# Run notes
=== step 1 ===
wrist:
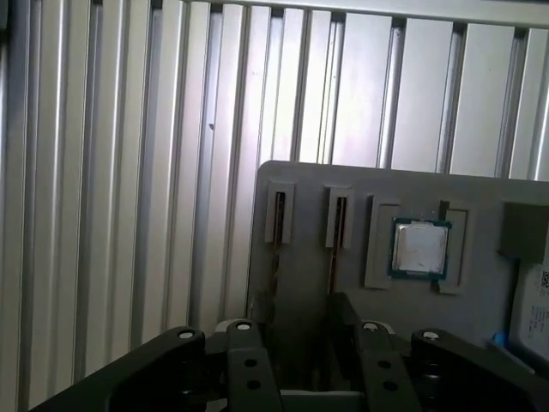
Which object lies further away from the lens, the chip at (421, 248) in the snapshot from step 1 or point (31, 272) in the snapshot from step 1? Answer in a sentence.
Between the chip at (421, 248) in the snapshot from step 1 and point (31, 272) in the snapshot from step 1, the more distant from the lens is point (31, 272) in the snapshot from step 1.

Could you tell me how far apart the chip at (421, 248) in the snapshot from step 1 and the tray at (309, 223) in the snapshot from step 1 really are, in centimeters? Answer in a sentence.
The real-world distance between the chip at (421, 248) in the snapshot from step 1 and the tray at (309, 223) in the snapshot from step 1 is approximately 7.1 centimeters.

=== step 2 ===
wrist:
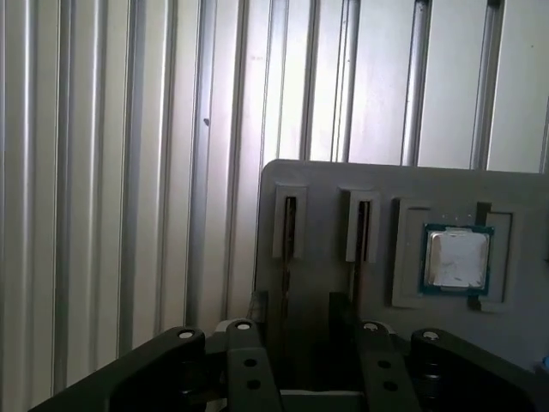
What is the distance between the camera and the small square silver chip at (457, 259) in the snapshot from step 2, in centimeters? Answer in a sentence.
Seen from the camera, the small square silver chip at (457, 259) in the snapshot from step 2 lies at a depth of 17.5 centimeters.

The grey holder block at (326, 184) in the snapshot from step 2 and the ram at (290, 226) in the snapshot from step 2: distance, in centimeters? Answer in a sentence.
Measured point to point, the grey holder block at (326, 184) in the snapshot from step 2 and the ram at (290, 226) in the snapshot from step 2 are 3.3 centimeters apart.

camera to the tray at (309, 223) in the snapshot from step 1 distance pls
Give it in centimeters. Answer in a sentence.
From where the picture was taken, the tray at (309, 223) in the snapshot from step 1 is about 21.8 centimeters away.

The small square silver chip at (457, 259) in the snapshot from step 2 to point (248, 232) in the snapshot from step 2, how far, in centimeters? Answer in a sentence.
The small square silver chip at (457, 259) in the snapshot from step 2 and point (248, 232) in the snapshot from step 2 sit about 11.3 centimeters from each other.

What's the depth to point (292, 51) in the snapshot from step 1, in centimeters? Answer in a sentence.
The camera sees point (292, 51) in the snapshot from step 1 at a depth of 22.0 centimeters.

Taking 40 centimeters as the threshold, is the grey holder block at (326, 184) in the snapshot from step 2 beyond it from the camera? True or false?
false

